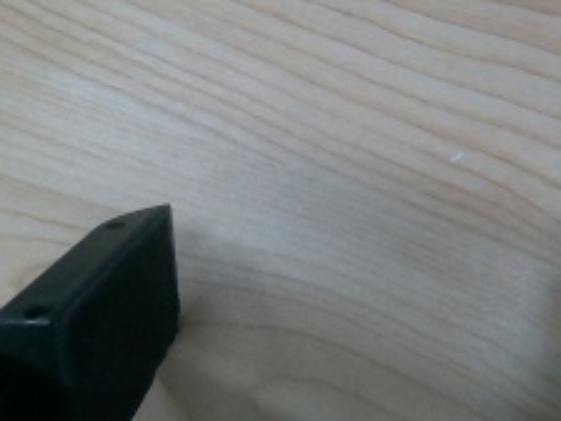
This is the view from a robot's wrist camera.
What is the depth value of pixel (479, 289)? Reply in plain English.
Around 103 mm.

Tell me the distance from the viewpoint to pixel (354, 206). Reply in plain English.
That's 114 mm.

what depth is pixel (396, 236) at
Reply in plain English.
110 mm.

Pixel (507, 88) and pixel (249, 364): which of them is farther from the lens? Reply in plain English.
Pixel (507, 88), I'd say.

